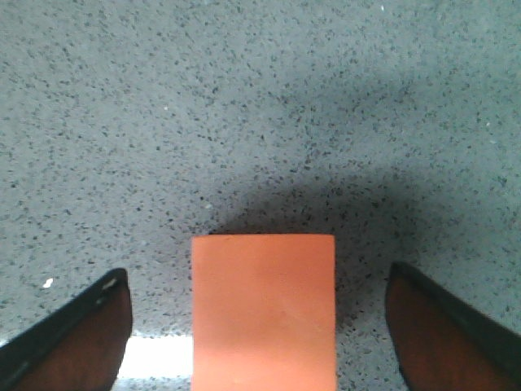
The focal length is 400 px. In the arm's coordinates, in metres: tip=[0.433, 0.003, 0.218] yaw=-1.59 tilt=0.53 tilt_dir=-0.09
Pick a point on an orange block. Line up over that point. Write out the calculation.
Orange block: at (264, 287)
Spot straight below the gripper: (262, 284)
Gap right in the image ≈ 0.001 m
Gap up in the image ≈ -0.002 m
Image right, in the arm's axes = (cos(yaw), sin(yaw)) = (cos(-1.59), sin(-1.59)) = (-0.019, -1.000)
Image up, in the arm's axes = (-sin(yaw), cos(yaw)) = (1.000, -0.019)
Move = gap right × image right + gap up × image up = 0.001 × (-0.019, -1.000) + (-0.002) × (1.000, -0.019) = (-0.002, -0.001) m
Target = tip + move = (0.433, 0.003) + (-0.002, -0.001) = (0.431, 0.002) m
Length of the move = √((-0.002)² + (-0.001)²) = 0.002 m
Already lined up (within 0.02 m)? 0.002 < 0.02, so yes
